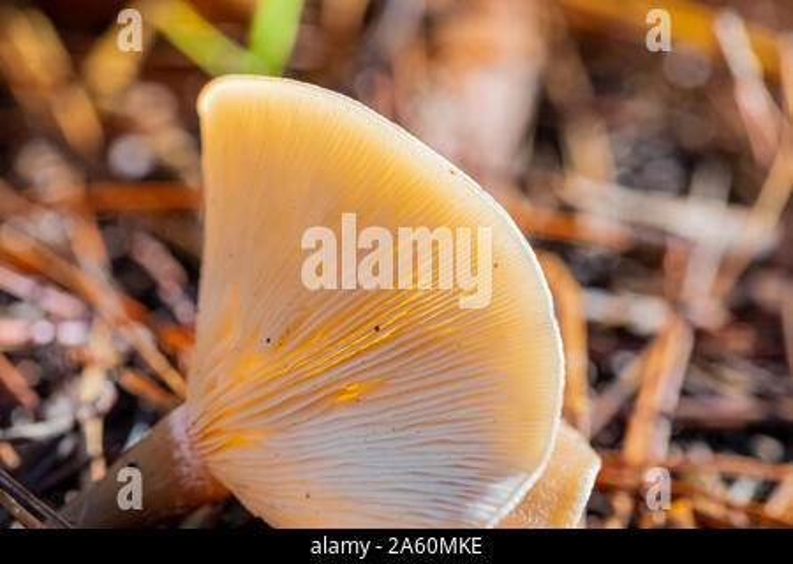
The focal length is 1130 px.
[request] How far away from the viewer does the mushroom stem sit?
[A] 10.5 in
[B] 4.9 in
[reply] B
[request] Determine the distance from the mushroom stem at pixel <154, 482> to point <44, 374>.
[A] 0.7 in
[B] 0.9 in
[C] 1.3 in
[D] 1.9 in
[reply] C
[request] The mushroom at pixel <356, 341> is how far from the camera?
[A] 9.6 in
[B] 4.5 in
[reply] B
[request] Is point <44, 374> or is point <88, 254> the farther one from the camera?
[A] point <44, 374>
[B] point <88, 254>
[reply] B
